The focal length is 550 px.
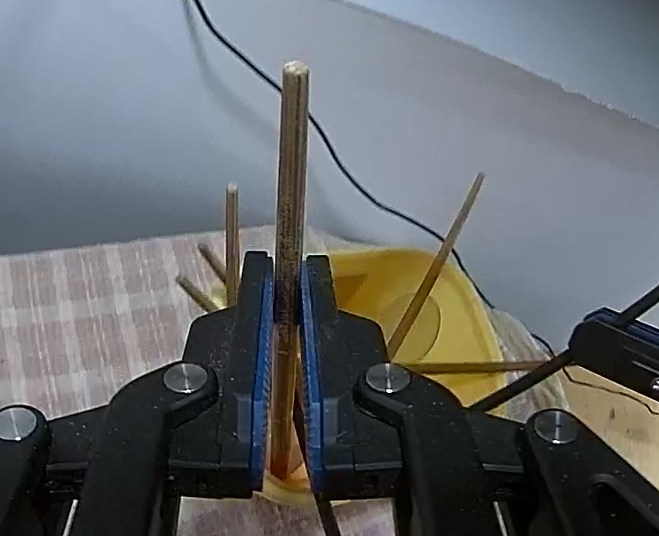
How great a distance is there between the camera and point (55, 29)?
1.030 ft

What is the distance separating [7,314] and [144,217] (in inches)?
8.31

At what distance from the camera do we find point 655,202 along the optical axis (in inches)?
18.44

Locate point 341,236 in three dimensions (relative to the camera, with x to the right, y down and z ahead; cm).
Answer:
(1.1, -2.7, 48.5)

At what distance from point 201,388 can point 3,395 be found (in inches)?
11.22

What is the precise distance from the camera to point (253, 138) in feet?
1.337

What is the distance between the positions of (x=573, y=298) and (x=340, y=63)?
457mm

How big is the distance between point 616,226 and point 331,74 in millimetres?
343

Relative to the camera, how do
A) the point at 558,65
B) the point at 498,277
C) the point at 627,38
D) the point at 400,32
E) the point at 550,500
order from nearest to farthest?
the point at 550,500 → the point at 400,32 → the point at 558,65 → the point at 627,38 → the point at 498,277

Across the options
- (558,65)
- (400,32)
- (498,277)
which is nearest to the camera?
(400,32)

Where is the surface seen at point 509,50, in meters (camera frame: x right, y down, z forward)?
(0.127, -0.143, 0.340)

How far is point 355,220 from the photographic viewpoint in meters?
0.467

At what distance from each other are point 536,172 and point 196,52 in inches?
11.24

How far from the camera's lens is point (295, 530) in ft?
1.088

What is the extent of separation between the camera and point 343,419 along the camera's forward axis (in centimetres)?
8.3

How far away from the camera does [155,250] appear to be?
0.381 m

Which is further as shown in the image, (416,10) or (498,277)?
(498,277)

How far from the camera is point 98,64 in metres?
0.342

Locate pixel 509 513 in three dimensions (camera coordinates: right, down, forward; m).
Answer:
(0.028, 0.039, 0.076)

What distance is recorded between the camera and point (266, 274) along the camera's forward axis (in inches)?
4.61

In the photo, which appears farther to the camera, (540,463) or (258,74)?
(258,74)

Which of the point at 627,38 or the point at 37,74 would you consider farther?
the point at 627,38

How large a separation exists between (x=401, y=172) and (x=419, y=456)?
371mm
